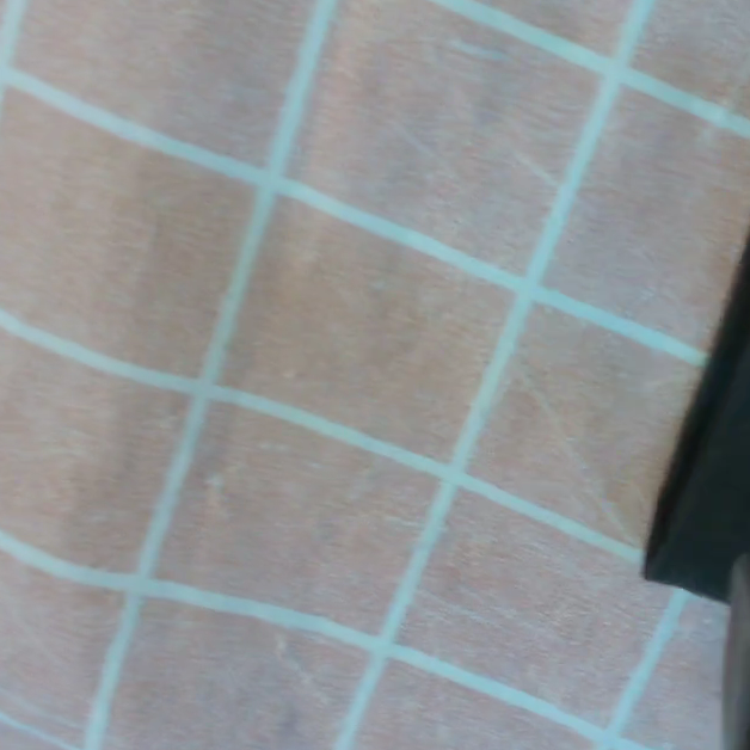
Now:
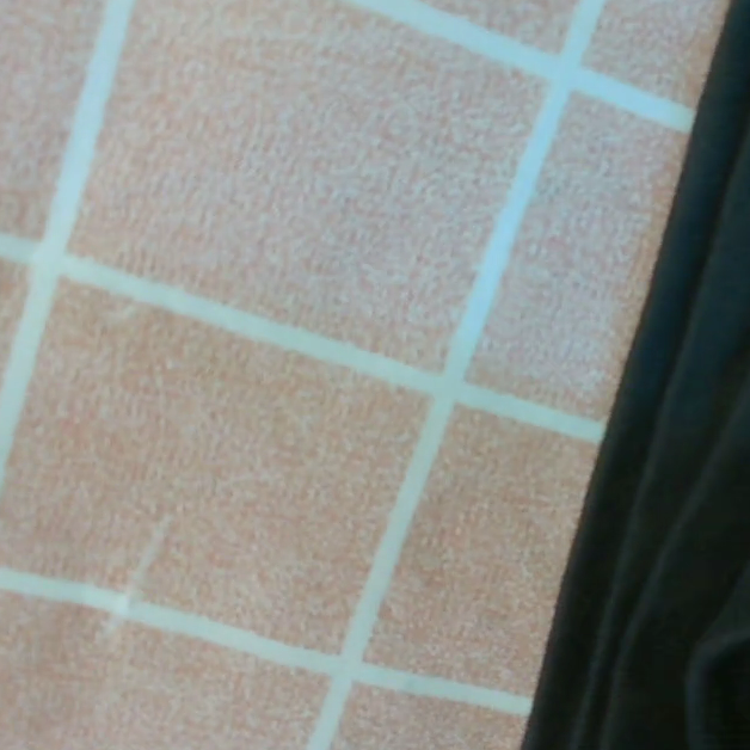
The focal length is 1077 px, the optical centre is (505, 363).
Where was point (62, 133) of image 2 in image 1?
out of view
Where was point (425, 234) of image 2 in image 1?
out of view
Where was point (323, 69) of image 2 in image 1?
out of view
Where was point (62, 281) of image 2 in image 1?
out of view
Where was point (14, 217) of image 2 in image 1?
out of view
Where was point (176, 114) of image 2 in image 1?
out of view
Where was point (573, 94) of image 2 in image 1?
out of view
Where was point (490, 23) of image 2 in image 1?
out of view
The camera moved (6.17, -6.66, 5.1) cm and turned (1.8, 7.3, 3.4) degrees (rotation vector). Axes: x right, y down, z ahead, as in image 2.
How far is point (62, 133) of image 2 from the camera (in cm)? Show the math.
Same point in image 1: out of view, so can't triangulate
Depth by eye ≈ 11.5 cm
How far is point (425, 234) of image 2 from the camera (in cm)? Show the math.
Same point in image 1: out of view, so can't triangulate
Depth by eye ≈ 12.2 cm
